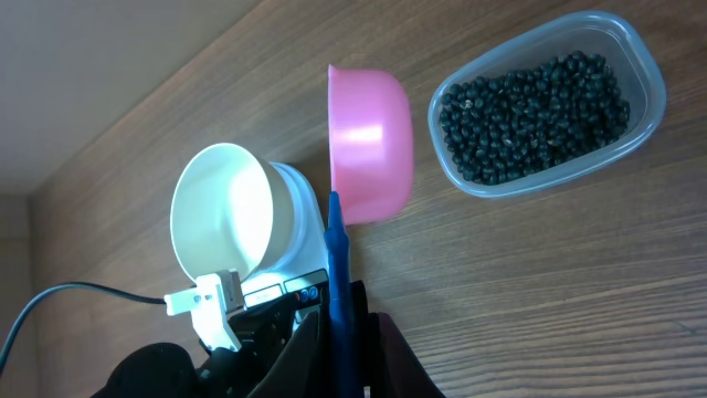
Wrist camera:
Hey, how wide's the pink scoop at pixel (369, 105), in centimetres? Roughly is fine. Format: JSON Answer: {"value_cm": 3}
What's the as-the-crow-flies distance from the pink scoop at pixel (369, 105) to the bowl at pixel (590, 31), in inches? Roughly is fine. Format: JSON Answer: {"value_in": 10}
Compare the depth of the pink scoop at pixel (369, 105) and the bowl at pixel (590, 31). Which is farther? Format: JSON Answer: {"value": "bowl"}
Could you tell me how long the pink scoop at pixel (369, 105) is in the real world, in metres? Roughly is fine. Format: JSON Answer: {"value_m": 0.06}
